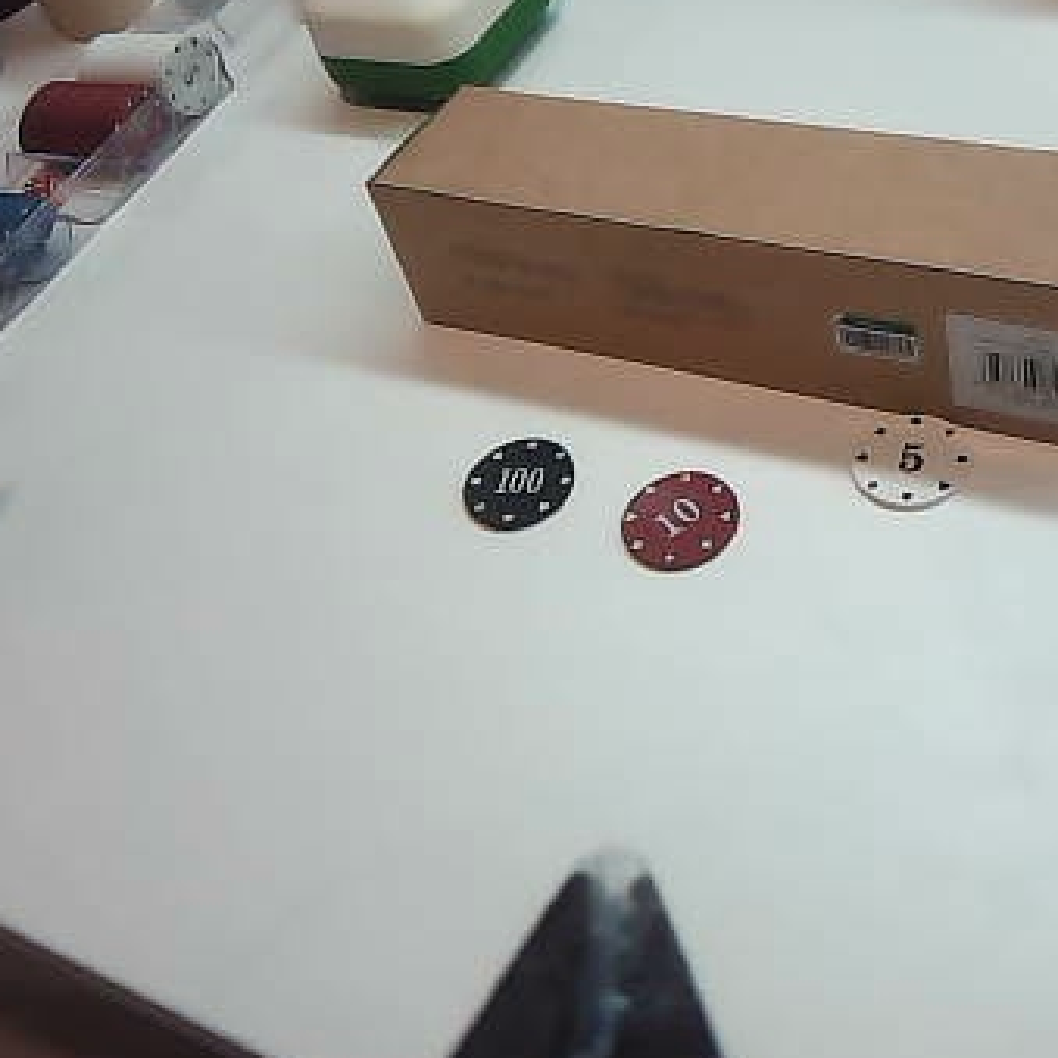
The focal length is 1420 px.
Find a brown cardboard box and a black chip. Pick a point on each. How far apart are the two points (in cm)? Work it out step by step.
Brown cardboard box: at (803, 266), depth: about 44.8 cm
Black chip: at (522, 488), depth: about 48.0 cm
Offset in the image plane: about 11.9 cm
Depth offset = 48.0 - 44.8 = 3.2 cm
Total distance = sqrt(offset in the image plane^2 + depth offset^2) = sqrt(11.9^2 + 3.2^2) = 12.3 cm
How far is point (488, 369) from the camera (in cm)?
52.8
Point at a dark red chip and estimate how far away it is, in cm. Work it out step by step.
Location: (685, 522)
Edge pixels: (622, 522), (738, 522)
Apparent size = 738 - 622 = 116 px
True size: about 3.8 cm
Distance from the camera = focal length * true size / apparent size = 1420 * 3.8 / 116 = 46.5 cm
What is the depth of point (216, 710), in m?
0.437
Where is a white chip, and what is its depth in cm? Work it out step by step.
Location: (909, 466)
Edge pixels: (853, 463), (969, 463)
Apparent size = 969 - 853 = 116 px
True size: about 3.7 cm
Distance from the camera = focal length * true size / apparent size = 1420 * 3.7 / 116 = 45.3 cm
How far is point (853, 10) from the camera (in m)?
0.664
